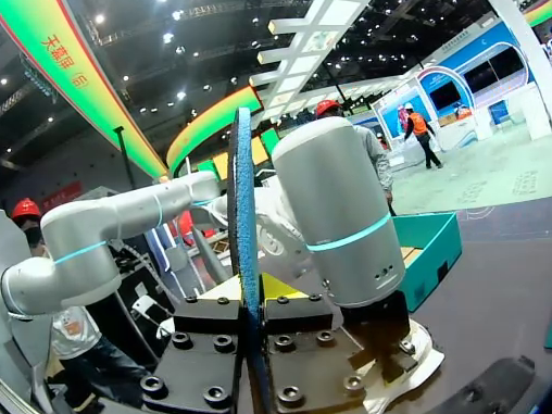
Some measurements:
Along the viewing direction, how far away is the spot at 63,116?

about 3996 millimeters

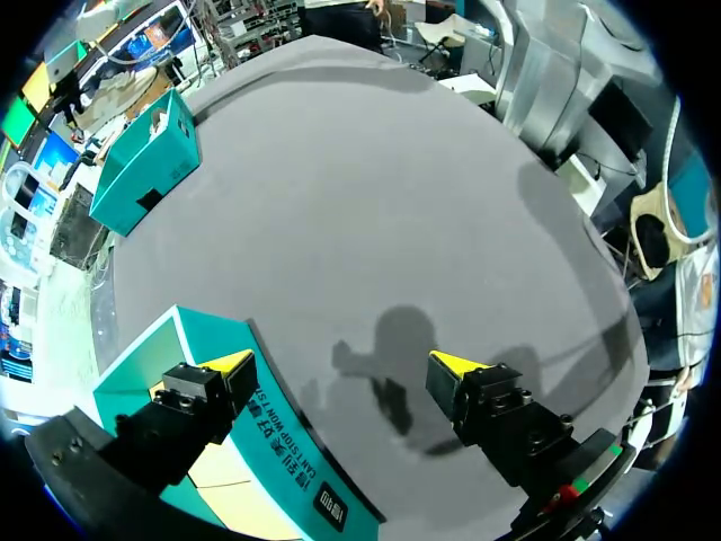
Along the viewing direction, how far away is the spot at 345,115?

about 416 millimeters

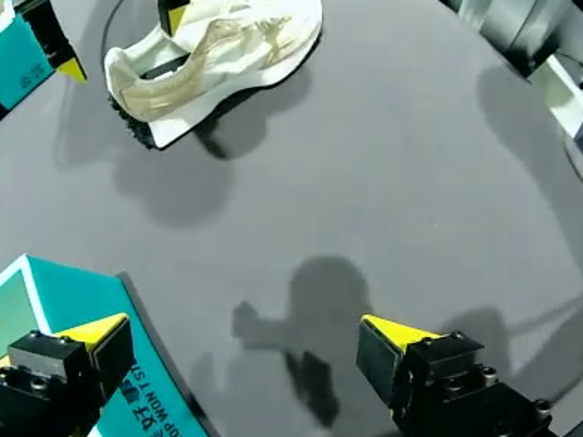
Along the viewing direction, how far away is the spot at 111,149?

about 338 millimeters

